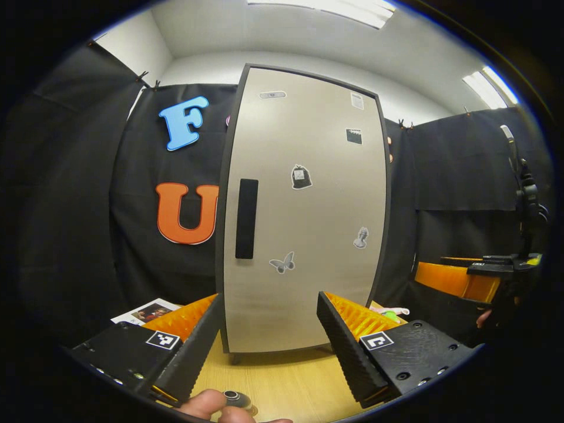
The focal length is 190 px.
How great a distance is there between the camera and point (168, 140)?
0.71 m

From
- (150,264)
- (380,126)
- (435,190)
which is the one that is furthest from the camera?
(435,190)

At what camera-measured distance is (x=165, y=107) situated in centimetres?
69.6

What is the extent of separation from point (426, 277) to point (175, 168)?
141.3 centimetres

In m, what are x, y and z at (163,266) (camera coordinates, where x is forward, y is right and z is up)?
(0.668, -0.512, -0.270)

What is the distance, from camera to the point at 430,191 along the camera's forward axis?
791 millimetres

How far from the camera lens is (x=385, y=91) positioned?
34.41 inches

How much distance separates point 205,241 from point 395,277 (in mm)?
1027

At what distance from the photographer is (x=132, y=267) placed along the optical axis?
623 mm

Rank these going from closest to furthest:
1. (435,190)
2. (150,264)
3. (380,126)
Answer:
(380,126)
(150,264)
(435,190)

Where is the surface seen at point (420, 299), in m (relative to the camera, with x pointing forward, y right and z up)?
(0.777, 0.839, -0.586)

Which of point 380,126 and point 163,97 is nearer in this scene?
point 380,126

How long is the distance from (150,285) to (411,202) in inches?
55.02

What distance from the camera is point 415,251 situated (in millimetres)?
846

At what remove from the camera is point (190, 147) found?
29.05 inches

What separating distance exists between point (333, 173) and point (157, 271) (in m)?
0.81

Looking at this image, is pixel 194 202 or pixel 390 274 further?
pixel 390 274

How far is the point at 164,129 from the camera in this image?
70.3cm

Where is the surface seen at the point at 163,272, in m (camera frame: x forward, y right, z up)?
(0.664, -0.515, -0.304)

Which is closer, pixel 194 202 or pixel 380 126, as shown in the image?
pixel 380 126

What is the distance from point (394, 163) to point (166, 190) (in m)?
1.16

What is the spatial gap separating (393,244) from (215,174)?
3.197 feet

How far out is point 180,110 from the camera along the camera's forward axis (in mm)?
718
